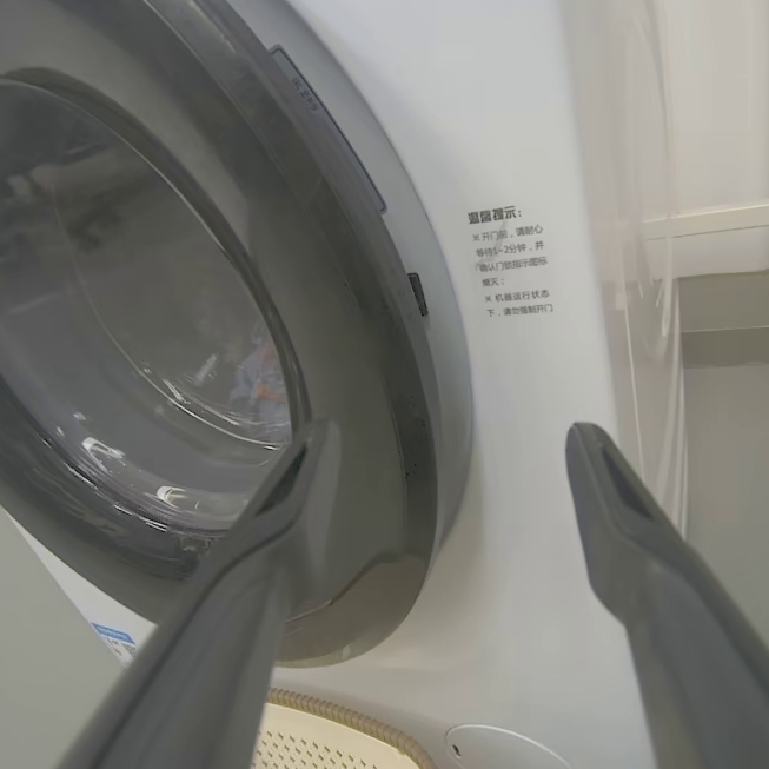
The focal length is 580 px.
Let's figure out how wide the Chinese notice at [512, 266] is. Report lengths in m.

0.033 m

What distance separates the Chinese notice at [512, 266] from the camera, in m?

0.239 m

